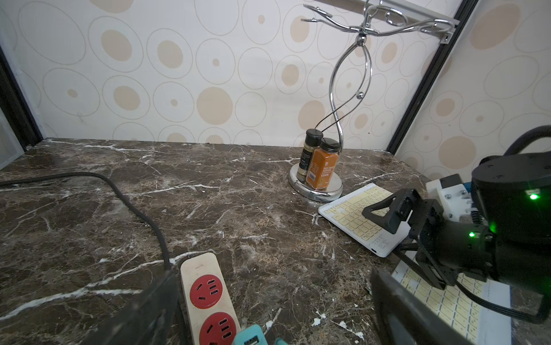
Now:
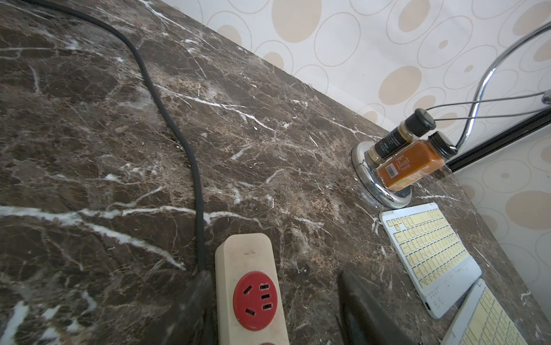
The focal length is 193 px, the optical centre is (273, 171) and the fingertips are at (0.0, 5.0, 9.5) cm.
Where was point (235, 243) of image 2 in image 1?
[188, 264]
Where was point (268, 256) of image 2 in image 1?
[213, 264]
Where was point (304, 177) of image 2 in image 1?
[247, 208]
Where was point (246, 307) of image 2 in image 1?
[199, 296]
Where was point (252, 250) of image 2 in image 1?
[201, 264]
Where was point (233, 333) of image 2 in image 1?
[191, 313]
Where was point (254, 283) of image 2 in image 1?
[203, 281]
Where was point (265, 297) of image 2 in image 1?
[212, 287]
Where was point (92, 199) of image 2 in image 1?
[93, 276]
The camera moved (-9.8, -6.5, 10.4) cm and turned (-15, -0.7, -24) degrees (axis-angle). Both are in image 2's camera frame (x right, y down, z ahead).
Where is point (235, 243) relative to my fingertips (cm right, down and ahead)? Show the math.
Match in image 1: (188, 264)
Lens distortion: small
Without the rotation = (188, 264) rotated by (15, 0.7, 24) degrees = (177, 171)
Shift in y = 171 - 243 = -72 px
Pixels from centre = 171 - 171 = 0 px
Depth = (focal length * move down - pixels from centre * move ahead) / shift = (193 * (-6.5) - 0 * 10.4) / (-72) = (-1254.5 - 0) / (-72) = -1254.5 / (-72) = 17.4 cm
Right of the camera: about -3.4 cm
Down from the camera: about 6.1 cm
Offset = (right, down, depth) - fingertips = (-3.4, 6.1, 17.4) - (0.0, 5.0, 9.5) = (-3.4, 1.1, 7.9) cm
Between the fingers? no
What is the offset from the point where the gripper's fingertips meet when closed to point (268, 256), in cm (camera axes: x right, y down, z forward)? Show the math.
Match in image 1: (213, 264)
Lens distortion: small
Without the rotation = (213, 264) rotated by (15, 0.7, 24) degrees = (199, 180)
Shift in y = 180 - 256 = -76 px
Pixels from centre = 180 - 171 = 9 px
Depth = (focal length * move down - pixels from centre * move ahead) / shift = (193 * (-6.5) - 9 * 10.4) / (-76) = (-1254.5 - 93.6) / (-76) = -1348.1 / (-76) = 17.7 cm
Right of the camera: about -0.4 cm
Down from the camera: about 7.2 cm
Offset = (right, down, depth) - fingertips = (-0.4, 7.2, 17.7) - (0.0, 5.0, 9.5) = (-0.4, 2.2, 8.2) cm
Between the fingers? no
